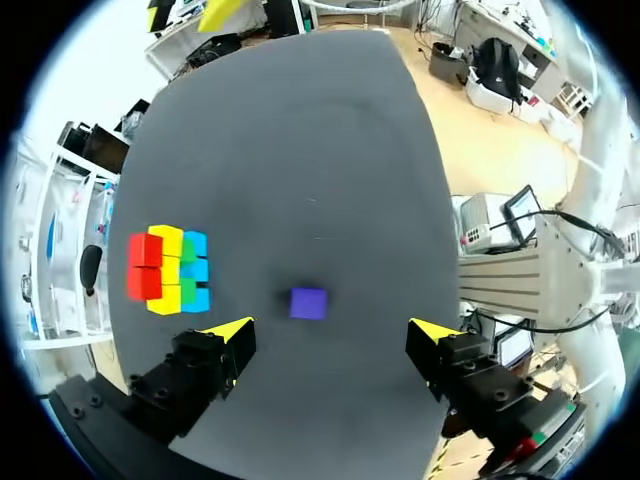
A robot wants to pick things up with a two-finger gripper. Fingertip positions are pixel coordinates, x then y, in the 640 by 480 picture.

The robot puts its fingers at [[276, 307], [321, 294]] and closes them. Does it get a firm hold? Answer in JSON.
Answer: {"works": false, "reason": "finger_hits_object"}

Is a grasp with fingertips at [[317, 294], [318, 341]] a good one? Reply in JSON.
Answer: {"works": false, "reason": "finger_hits_object"}

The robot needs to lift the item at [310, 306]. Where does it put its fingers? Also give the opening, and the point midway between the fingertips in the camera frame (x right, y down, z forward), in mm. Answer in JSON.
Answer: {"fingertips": [[288, 300], [336, 302]], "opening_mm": 54, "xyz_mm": [-19, 62, 221]}

